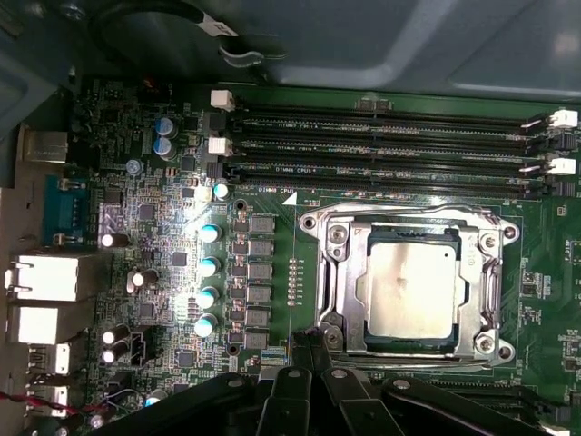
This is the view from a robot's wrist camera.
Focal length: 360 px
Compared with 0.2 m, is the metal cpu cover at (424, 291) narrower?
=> yes
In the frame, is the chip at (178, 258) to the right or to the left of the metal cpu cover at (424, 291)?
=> left
